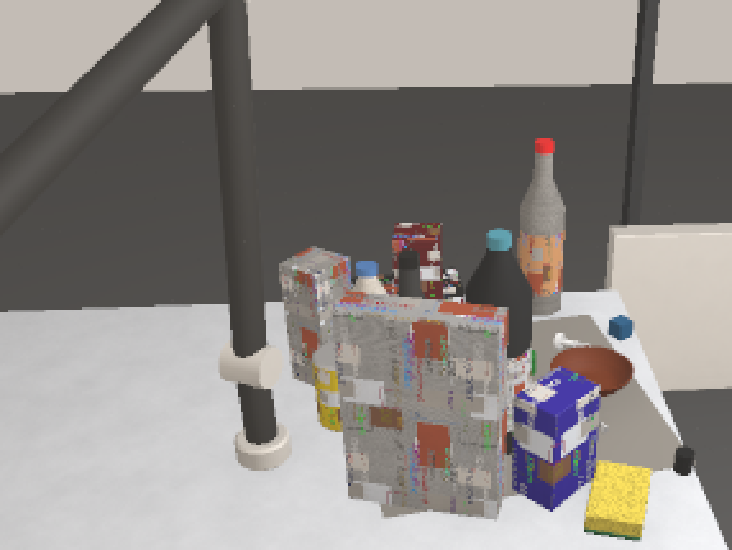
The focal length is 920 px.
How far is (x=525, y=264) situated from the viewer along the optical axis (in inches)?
60.42

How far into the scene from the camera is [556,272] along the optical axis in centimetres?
153.4

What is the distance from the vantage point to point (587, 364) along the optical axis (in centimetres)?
139.7

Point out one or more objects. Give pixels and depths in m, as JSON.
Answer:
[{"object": "box", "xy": [423, 402], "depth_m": 1.071}, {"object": "bowl", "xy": [597, 367], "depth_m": 1.392}]

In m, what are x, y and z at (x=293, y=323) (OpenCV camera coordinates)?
(-0.103, 0.072, 1.388)

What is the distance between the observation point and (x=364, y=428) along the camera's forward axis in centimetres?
111.7

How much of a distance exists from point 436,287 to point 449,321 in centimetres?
39.5

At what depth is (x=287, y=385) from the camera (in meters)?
1.428

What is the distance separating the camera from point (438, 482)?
1118 mm

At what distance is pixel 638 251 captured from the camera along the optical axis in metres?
2.471

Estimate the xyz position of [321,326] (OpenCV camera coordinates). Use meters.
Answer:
(-0.061, 0.074, 1.352)

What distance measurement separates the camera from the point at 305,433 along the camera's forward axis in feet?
4.307
